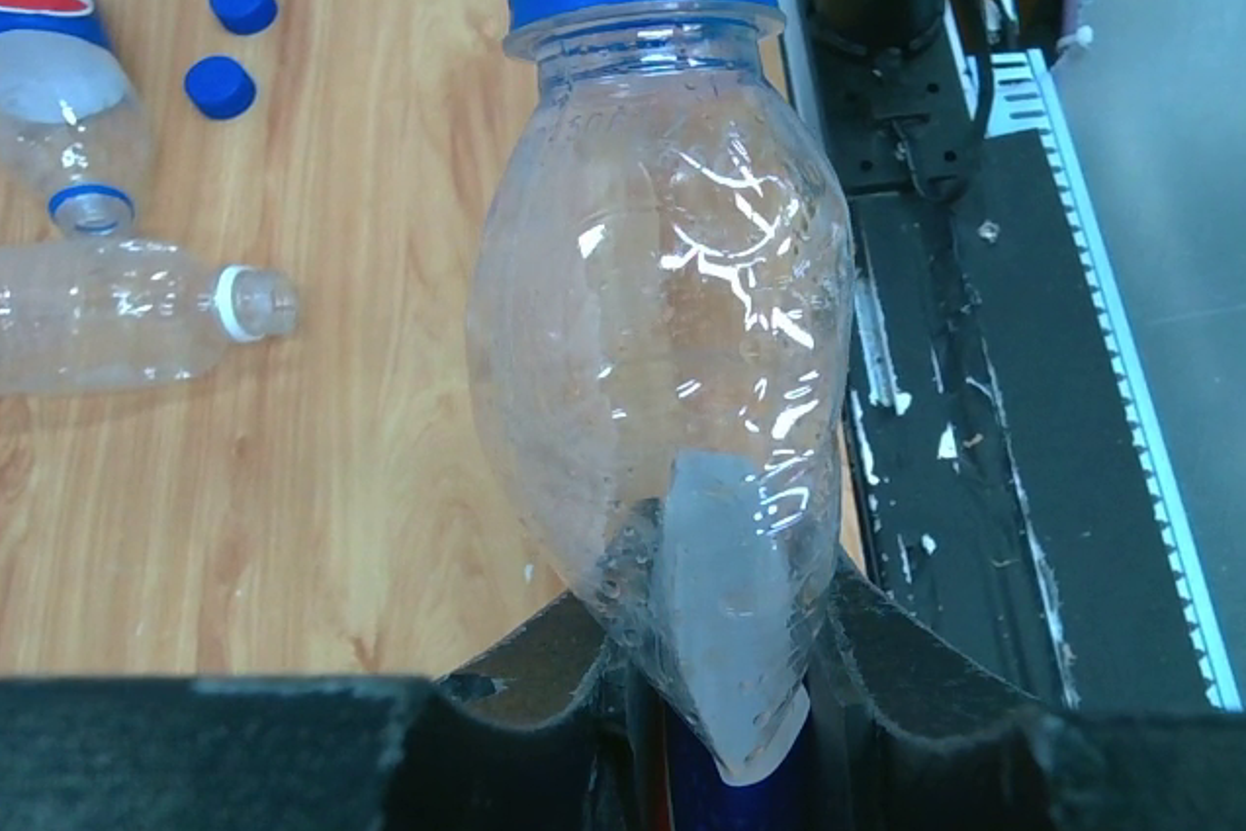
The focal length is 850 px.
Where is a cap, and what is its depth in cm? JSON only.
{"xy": [218, 79], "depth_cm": 41.2}
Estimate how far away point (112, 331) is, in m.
0.331
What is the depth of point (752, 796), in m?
0.084
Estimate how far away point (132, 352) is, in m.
0.340
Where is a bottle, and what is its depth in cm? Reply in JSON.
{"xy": [49, 92], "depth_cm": 36.8}
